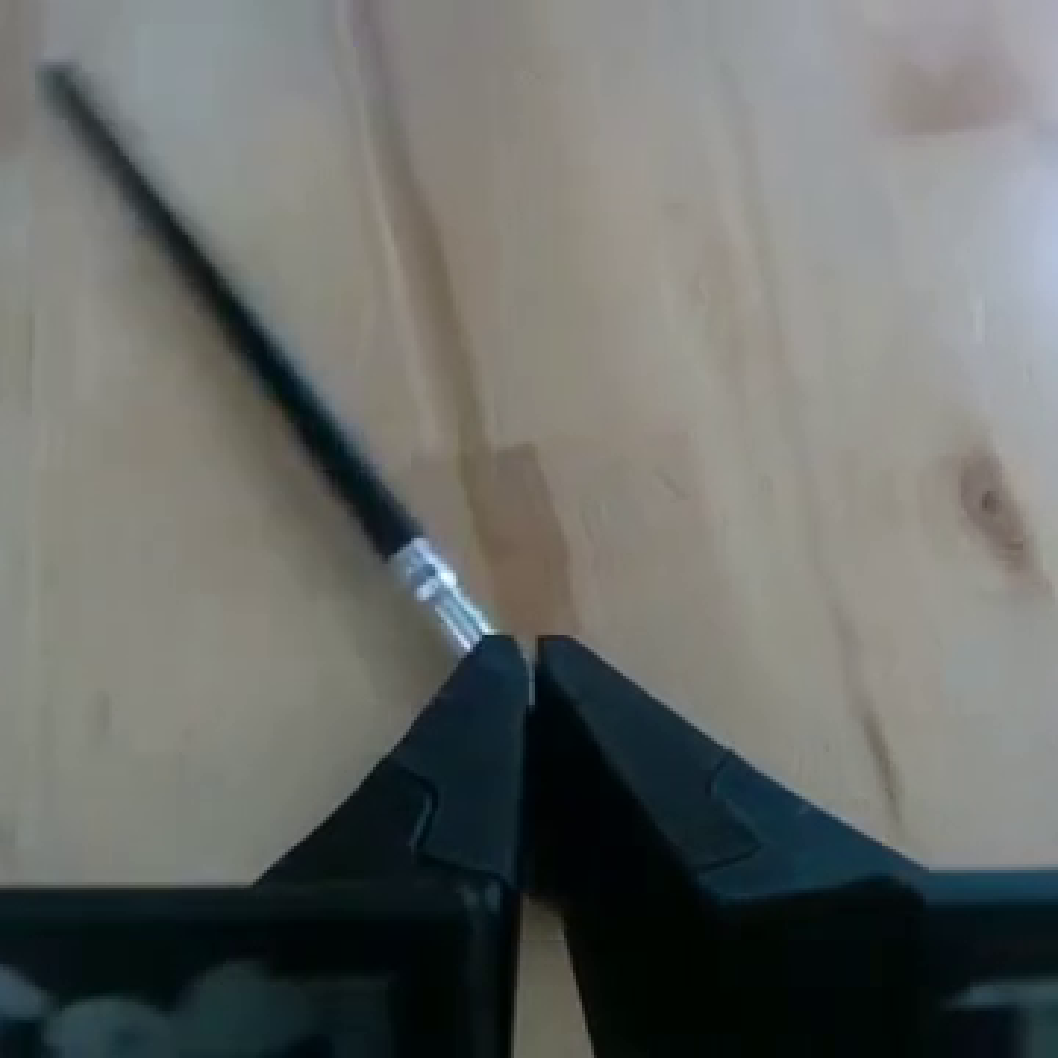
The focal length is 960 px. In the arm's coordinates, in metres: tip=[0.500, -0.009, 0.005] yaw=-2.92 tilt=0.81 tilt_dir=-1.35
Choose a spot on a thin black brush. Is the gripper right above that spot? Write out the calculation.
Thin black brush: pixel (274, 365)
Going straight down, the gripper lands at: (538, 705)
Gap right in the image ≈ -0.036 m
Gap up in the image ≈ 0.048 m
Image right, in the arm's axes = (cos(yaw), sin(yaw)) = (cos(-2.92), sin(-2.92)) = (-0.976, -0.220)
Image up, in the arm's axes = (-sin(yaw), cos(yaw)) = (0.220, -0.976)
Move = gap right × image right + gap up × image up = -0.036 × (-0.976, -0.220) + 0.048 × (0.220, -0.976) = (0.046, -0.039) m
Target = tip + move = (0.500, -0.009) + (0.046, -0.039) = (0.546, -0.048) m
Length of the move = √(0.046² + (-0.039)²) = 0.060 m
Lined up (within 0.02 m)? 0.060 ≥ 0.02, so no
